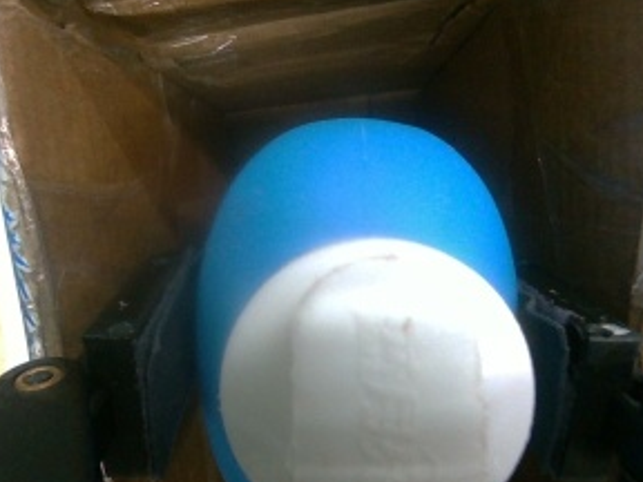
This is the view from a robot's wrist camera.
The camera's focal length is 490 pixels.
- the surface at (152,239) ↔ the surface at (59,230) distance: 4.0 cm
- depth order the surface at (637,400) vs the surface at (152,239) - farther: the surface at (152,239)
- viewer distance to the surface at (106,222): 10.0 cm
